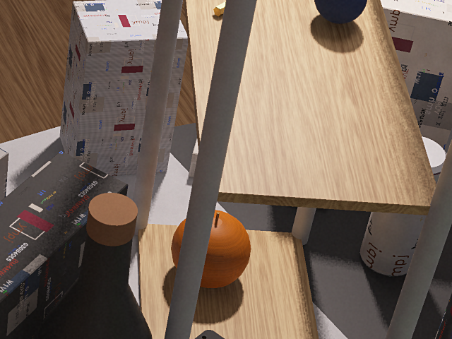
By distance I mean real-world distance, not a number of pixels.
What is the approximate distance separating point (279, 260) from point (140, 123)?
0.609 feet

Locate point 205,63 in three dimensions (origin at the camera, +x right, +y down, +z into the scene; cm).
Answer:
(-1.4, -7.4, 93.8)

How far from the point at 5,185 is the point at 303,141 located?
38.9 centimetres

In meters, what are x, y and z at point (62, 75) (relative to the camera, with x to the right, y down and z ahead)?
(-0.367, -0.210, 2.995)

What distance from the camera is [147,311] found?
115.8 cm

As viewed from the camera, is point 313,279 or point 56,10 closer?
point 313,279

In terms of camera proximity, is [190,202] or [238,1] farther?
[190,202]

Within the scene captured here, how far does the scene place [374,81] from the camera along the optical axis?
3.130 feet

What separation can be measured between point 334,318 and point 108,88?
295 mm

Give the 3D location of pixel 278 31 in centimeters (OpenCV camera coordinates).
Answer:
(3.9, -10.2, 98.5)

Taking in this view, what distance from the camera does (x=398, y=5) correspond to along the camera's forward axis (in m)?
1.216

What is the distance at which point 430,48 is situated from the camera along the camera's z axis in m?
1.228

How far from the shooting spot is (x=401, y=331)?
916 millimetres

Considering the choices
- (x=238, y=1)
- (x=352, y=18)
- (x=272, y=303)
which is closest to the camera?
(x=238, y=1)

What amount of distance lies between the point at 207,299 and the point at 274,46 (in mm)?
299

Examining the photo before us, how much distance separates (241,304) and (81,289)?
357mm

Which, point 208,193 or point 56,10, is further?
point 56,10

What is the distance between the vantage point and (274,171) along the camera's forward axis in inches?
33.74

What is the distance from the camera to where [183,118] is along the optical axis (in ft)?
9.657

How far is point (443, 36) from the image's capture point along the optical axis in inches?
47.97

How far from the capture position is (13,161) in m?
1.297

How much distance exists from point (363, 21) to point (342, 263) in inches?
12.51

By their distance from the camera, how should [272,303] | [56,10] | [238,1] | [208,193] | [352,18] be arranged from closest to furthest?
[238,1] < [208,193] < [352,18] < [272,303] < [56,10]
